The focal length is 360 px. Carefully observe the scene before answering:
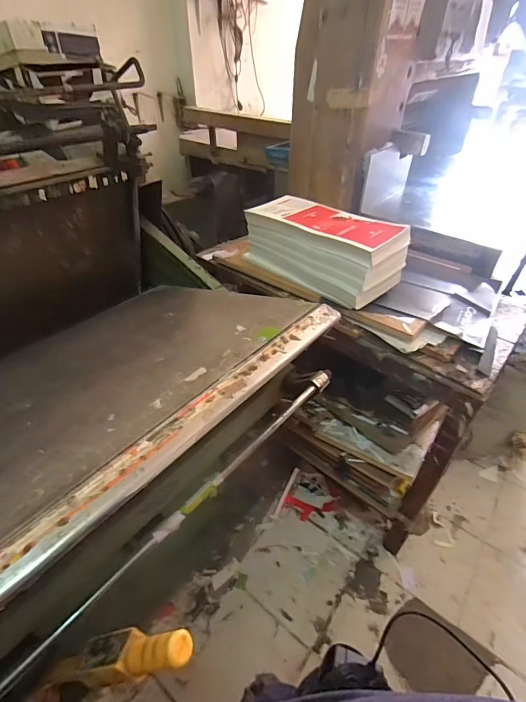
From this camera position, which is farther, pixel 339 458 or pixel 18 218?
pixel 339 458

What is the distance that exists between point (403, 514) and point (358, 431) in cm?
25.6

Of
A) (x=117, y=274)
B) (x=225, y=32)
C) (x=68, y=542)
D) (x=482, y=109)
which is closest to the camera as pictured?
(x=68, y=542)

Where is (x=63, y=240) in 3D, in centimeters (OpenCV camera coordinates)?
(-45.8, -25.3, 83.1)

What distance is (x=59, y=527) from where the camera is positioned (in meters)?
0.373

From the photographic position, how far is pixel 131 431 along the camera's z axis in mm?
469

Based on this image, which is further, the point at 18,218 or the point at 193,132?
the point at 193,132

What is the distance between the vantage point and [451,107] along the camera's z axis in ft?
5.841

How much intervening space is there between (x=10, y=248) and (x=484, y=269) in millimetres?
1173

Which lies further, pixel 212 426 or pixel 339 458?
pixel 339 458

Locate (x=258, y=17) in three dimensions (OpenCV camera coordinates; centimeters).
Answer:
(-2.8, -200.6, 217.4)

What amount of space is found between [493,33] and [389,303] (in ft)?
5.310

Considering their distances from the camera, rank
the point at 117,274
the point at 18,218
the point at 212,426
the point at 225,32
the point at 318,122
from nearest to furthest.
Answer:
the point at 212,426 → the point at 18,218 → the point at 117,274 → the point at 318,122 → the point at 225,32

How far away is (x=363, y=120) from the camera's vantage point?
1068 mm

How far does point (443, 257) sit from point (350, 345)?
17.56 inches

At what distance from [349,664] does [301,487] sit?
865 millimetres

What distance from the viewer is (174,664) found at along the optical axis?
0.365 metres

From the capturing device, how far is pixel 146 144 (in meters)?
2.181

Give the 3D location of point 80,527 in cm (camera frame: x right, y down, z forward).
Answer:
(-19.1, 18.5, 37.9)

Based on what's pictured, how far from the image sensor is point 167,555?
1.116 meters

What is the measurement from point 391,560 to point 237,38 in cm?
286.1

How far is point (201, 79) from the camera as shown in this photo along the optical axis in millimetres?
2137

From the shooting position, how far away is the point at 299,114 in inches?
45.58
